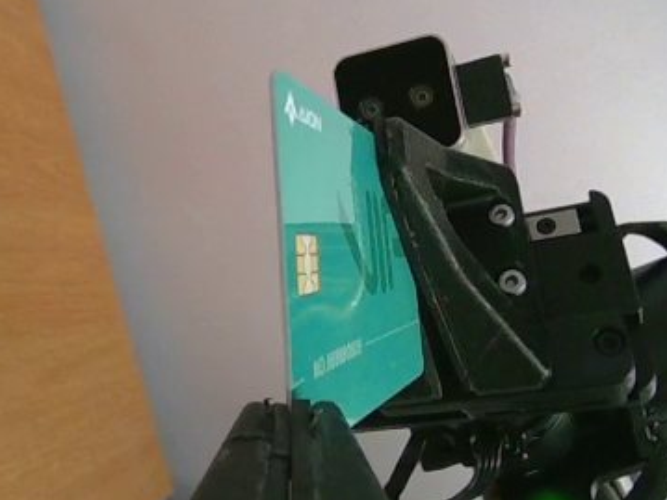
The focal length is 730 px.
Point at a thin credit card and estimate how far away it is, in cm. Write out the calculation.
Pixel: (352, 313)
Opposite edges: (339, 112), (358, 418)
Size in the image = √((358 - 339)² + (418 - 112)²) = 307 px
Physical size ≈ 5.5 cm
Depth = focal length · physical size / size in the image = 730 · 5.5 / 307 = 13.1 cm
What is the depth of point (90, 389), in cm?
63.3
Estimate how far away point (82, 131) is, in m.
0.827
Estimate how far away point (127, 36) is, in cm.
83.5
